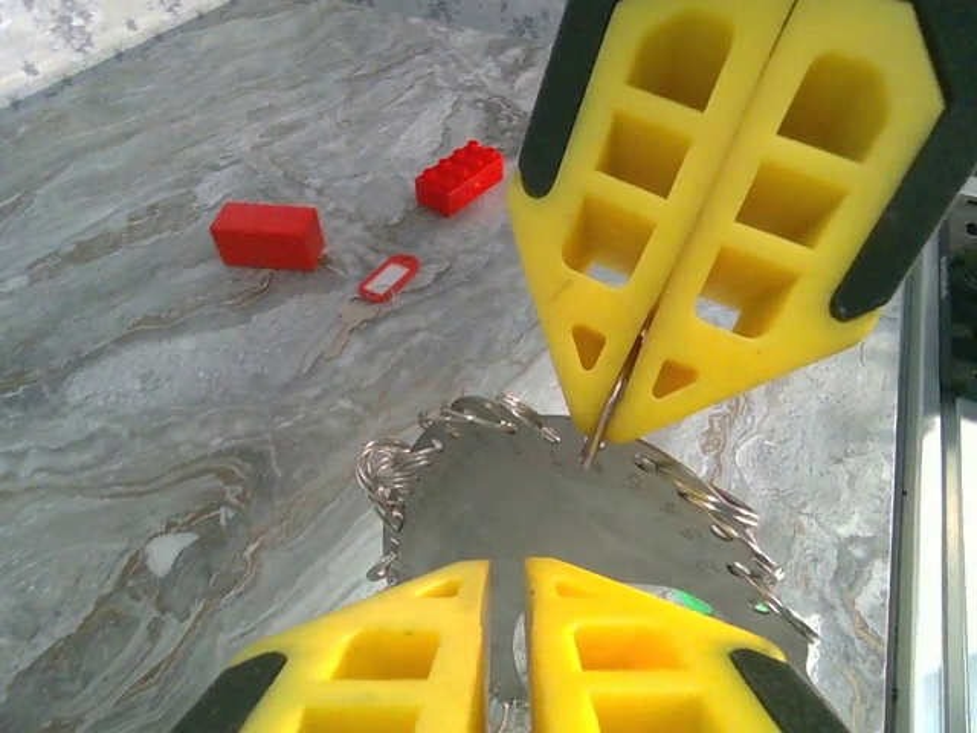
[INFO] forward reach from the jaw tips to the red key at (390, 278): 29.2cm
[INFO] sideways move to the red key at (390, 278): 7.1cm to the left
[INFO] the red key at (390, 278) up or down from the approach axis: down
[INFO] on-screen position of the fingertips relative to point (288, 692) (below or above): above
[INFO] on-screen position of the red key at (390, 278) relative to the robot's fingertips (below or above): above
